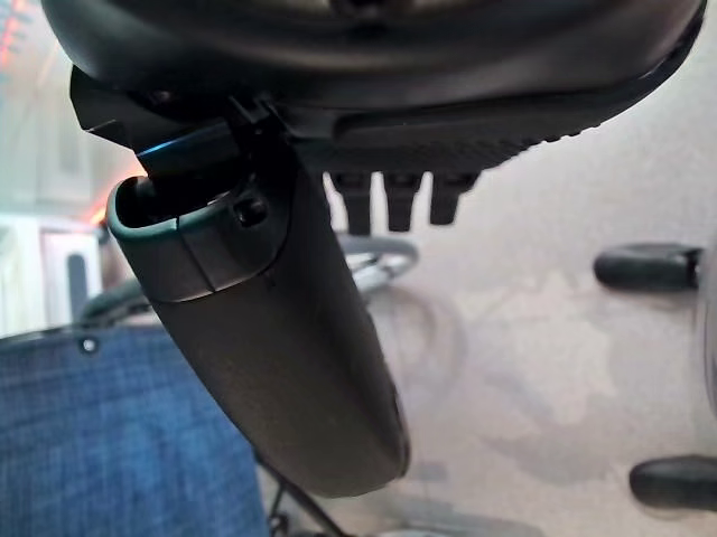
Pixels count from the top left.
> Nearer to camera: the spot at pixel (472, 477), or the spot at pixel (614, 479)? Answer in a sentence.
From the camera's viewpoint, the closer of the spot at pixel (472, 477) and the spot at pixel (614, 479) is the spot at pixel (614, 479).
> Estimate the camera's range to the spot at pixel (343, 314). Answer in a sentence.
The range from the camera to the spot at pixel (343, 314) is 0.074 m.
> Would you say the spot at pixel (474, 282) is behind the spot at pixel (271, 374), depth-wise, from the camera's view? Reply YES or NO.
YES
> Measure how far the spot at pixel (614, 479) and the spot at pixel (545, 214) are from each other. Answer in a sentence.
The vector from the spot at pixel (614, 479) to the spot at pixel (545, 214) has a length of 0.425 m.
